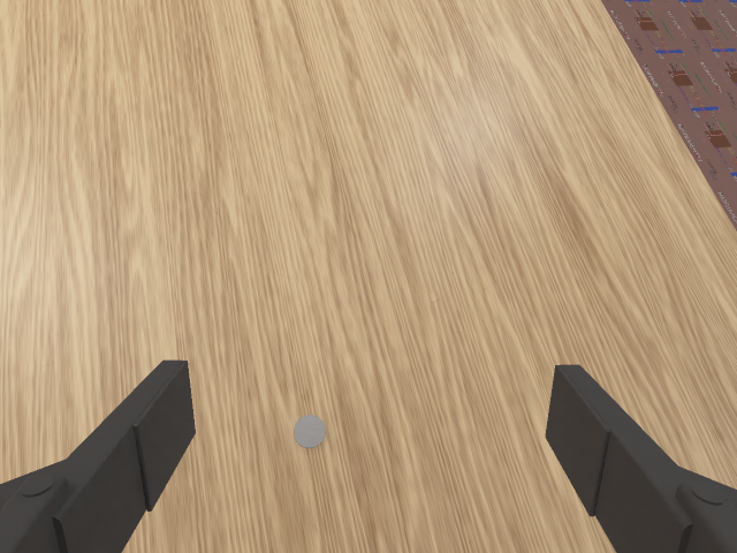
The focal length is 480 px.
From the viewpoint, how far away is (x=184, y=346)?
335 mm

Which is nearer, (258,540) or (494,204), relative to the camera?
(258,540)

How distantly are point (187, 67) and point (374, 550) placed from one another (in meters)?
0.419

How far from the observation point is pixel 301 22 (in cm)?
48.5

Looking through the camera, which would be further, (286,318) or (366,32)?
(366,32)

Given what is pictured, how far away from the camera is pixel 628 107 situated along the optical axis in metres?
0.530

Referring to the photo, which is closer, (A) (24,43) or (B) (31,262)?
(B) (31,262)

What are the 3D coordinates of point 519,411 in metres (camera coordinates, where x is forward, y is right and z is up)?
(0.363, 0.114, -0.102)

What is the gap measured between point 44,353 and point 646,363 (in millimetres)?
454

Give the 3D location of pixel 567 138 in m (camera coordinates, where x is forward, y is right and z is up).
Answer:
(0.491, 0.203, 0.141)

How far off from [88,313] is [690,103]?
238.3 centimetres

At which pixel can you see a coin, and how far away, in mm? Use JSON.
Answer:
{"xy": [309, 431], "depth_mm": 326}

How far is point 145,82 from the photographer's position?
0.418 metres

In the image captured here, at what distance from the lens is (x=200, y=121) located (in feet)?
1.354

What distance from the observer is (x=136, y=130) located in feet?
1.302

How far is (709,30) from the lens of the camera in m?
2.248

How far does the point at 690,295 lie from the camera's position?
44.0 cm

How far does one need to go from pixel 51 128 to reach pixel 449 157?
335 mm
